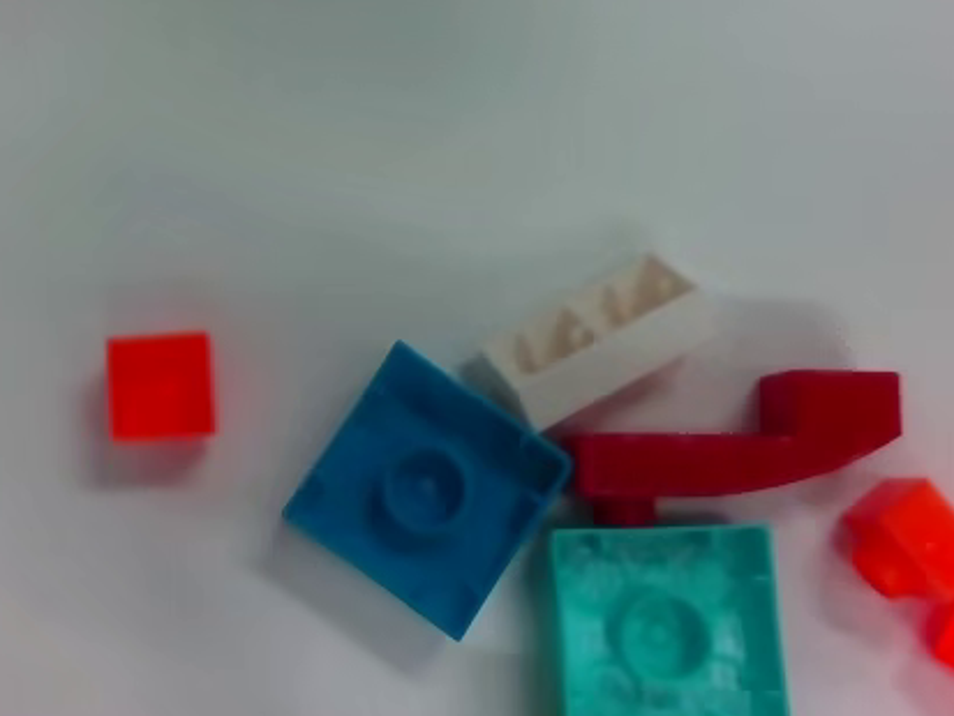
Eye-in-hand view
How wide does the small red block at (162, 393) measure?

roughly 15 mm

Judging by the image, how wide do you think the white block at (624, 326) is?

roughly 17 mm

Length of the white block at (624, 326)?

roughly 32 mm

